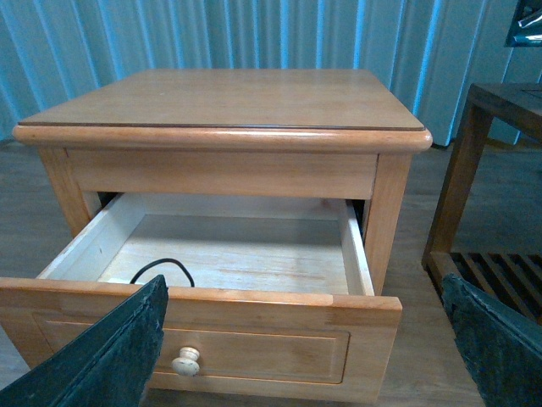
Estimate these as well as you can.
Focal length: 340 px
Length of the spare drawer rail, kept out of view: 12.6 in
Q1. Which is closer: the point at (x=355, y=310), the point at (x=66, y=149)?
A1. The point at (x=355, y=310)

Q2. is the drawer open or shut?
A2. open

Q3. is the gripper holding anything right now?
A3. no, nothing

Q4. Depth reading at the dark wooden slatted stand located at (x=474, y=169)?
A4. 0.734m

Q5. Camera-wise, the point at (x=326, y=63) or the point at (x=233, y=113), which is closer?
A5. The point at (x=233, y=113)

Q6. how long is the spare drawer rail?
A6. 12.6 in

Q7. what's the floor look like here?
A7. greyish wood planks

